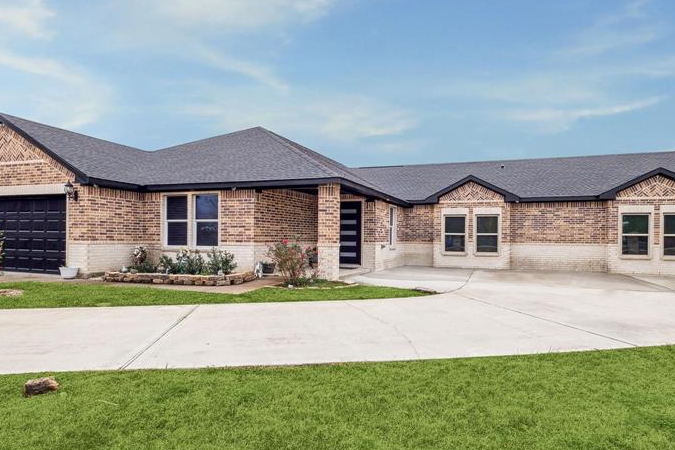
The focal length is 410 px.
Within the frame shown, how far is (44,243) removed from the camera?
52.1 ft

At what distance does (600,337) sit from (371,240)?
1154cm

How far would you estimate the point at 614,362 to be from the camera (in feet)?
16.4

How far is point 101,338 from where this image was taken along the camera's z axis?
21.0ft

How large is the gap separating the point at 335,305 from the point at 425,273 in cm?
850

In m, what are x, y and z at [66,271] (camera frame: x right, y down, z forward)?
(-9.15, 1.62, 14.49)

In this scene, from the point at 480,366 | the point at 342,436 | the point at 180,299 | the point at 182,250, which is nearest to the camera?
the point at 342,436

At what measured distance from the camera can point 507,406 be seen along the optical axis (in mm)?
3719

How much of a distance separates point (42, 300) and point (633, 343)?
12072 mm

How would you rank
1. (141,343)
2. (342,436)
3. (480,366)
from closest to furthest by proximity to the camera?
1. (342,436)
2. (480,366)
3. (141,343)

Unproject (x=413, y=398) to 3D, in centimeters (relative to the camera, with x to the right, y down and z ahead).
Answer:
(76, 172, 395)

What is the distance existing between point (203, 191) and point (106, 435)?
41.7 ft

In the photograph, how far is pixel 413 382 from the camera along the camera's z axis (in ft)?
14.4

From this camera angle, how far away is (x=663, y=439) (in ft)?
10.1

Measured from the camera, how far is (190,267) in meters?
13.7

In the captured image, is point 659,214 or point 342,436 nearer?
point 342,436

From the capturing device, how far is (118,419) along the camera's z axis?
3.63m

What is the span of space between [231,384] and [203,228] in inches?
464

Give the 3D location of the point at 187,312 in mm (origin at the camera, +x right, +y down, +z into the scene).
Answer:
(-3017, 1799, 8480)

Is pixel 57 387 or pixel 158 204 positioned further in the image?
pixel 158 204

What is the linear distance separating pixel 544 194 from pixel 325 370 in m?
17.5

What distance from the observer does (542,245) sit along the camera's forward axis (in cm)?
1871

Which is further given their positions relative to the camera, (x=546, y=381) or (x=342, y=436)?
(x=546, y=381)
